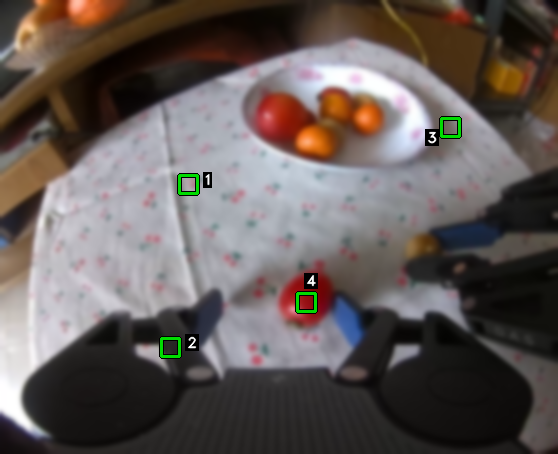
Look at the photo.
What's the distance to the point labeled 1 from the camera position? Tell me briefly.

22.3 centimetres, roughly.

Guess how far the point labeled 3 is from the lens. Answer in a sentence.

I'd estimate 24.9 centimetres.

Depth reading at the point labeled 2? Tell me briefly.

Around 7.3 centimetres.

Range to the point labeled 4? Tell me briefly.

Estimated at 14.4 centimetres.

